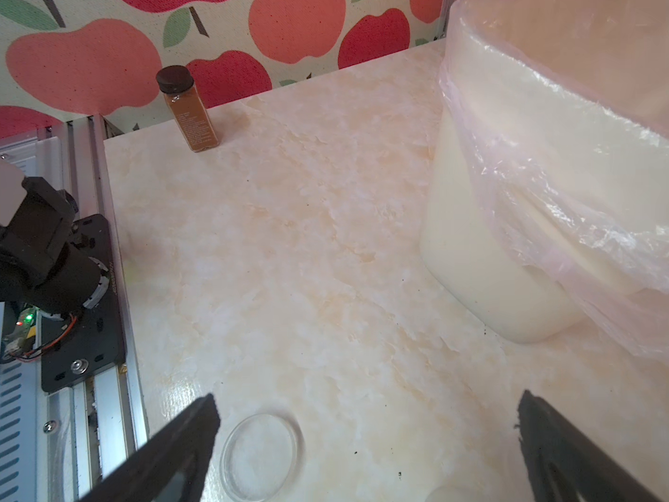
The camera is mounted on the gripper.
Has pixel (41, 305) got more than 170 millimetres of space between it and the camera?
yes
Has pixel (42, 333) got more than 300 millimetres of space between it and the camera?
yes
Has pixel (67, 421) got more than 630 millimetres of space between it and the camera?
no
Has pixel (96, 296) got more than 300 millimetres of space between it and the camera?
yes
